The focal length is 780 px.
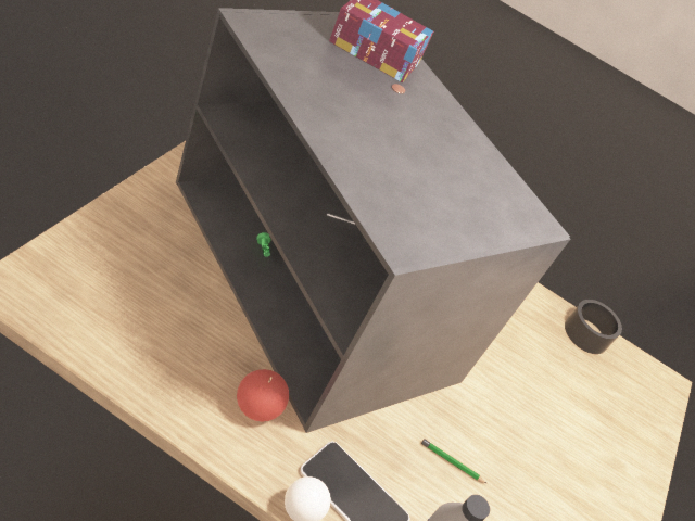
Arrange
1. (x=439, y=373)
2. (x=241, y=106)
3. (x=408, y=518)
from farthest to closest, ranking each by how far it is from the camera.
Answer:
(x=241, y=106), (x=439, y=373), (x=408, y=518)

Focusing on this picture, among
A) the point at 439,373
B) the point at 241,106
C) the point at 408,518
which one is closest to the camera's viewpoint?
the point at 408,518

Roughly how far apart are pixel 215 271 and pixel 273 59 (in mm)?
360

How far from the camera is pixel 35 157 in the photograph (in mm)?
2339

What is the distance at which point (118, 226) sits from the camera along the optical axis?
1260 millimetres

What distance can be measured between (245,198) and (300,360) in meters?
0.35

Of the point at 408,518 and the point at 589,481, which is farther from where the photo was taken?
the point at 589,481

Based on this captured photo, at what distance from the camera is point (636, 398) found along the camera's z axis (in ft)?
4.56

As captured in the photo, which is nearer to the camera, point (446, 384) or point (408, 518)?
point (408, 518)

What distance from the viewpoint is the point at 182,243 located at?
4.201 ft

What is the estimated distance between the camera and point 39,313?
110.4 cm

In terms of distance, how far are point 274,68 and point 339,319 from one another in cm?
35.7

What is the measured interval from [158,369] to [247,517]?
0.82 metres

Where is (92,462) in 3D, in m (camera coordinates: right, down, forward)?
(-0.571, 0.454, 1.769)

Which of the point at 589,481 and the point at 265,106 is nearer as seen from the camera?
the point at 589,481

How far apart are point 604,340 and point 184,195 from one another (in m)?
0.79

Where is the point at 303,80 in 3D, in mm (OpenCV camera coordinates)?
(-61, -249, 1084)

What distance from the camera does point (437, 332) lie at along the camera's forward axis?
3.493 ft

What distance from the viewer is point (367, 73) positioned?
1.16 metres

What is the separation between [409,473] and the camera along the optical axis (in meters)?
1.12

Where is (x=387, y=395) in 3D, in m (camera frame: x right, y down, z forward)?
(0.059, 0.200, 1.156)

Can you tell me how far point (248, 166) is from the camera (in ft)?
3.89

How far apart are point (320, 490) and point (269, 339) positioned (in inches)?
10.91
